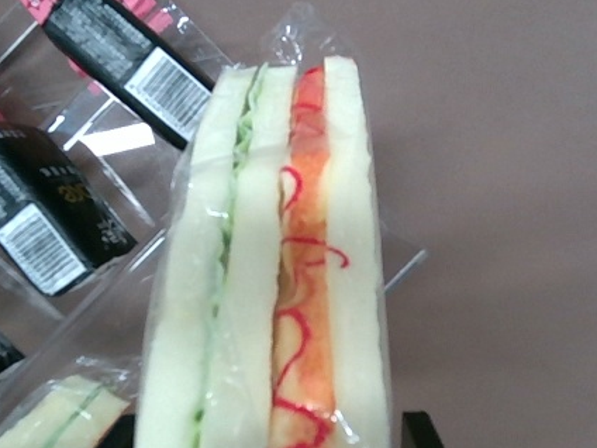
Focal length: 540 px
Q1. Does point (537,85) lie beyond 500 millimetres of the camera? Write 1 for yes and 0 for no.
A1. 0

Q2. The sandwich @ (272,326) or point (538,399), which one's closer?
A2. The sandwich @ (272,326) sits closer.

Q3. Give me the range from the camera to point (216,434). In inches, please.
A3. Its depth is about 4.1 inches.

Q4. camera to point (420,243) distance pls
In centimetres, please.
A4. Somewhere near 34.8 centimetres.

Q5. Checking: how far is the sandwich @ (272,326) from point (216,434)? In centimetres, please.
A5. Roughly 2.6 centimetres in a straight line.

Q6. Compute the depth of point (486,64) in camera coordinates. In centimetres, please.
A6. It's about 34.3 centimetres away.

